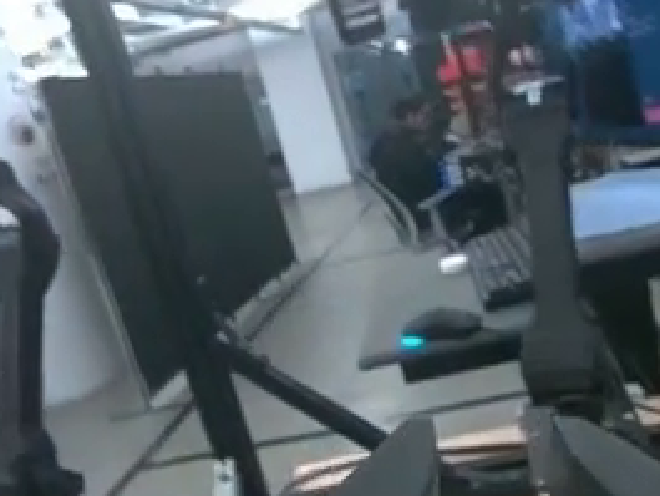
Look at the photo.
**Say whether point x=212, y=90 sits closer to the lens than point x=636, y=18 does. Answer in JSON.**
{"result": false}

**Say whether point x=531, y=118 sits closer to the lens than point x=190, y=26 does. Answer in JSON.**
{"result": true}

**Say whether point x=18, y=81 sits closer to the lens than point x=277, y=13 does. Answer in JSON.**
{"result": true}

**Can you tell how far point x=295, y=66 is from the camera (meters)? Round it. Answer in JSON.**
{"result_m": 5.3}

